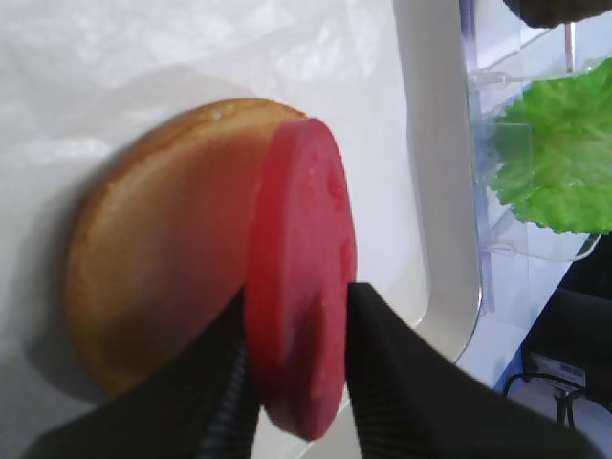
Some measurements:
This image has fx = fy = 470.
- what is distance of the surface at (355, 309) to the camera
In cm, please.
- About 10.4 cm from the camera.
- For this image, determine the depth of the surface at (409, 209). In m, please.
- It's roughly 0.228 m from the lens.
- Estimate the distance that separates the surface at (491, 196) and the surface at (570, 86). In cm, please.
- Roughly 7.4 cm.
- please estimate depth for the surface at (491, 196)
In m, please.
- I'd say 0.289 m.
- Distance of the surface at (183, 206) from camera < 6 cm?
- nope
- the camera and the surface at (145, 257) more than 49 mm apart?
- yep
